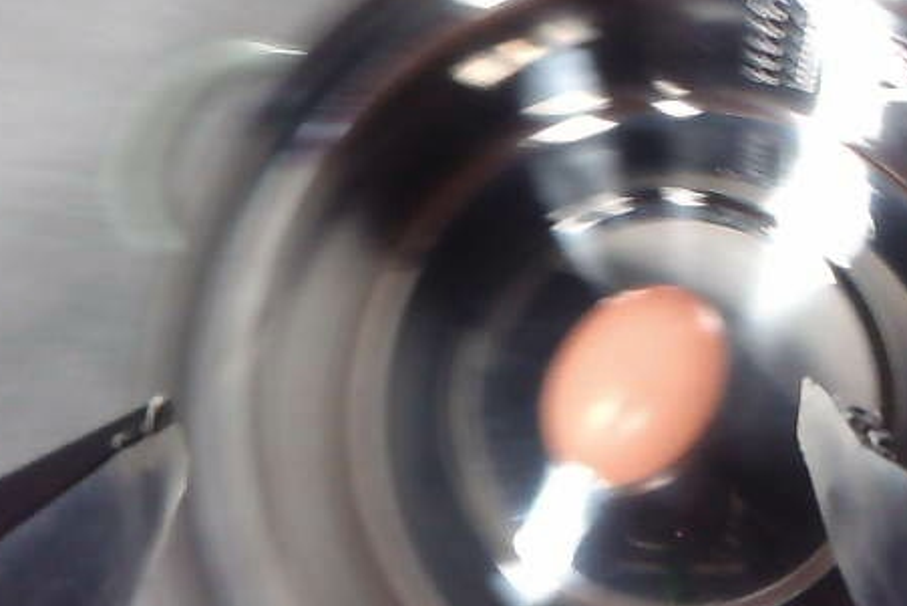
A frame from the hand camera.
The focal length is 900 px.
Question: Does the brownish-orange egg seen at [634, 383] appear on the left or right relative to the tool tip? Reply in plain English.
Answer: Measured against the claw, the brownish-orange egg seen at [634, 383] lies right.

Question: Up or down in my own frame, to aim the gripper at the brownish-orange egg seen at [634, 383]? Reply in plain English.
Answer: To aim directly at the brownish-orange egg seen at [634, 383], the end effector must shift, in its own frame, down.

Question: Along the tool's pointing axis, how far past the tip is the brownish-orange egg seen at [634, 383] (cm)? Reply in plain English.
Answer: The gripper's remaining advance to be level with the brownish-orange egg seen at [634, 383] is 9.1 centimeters.

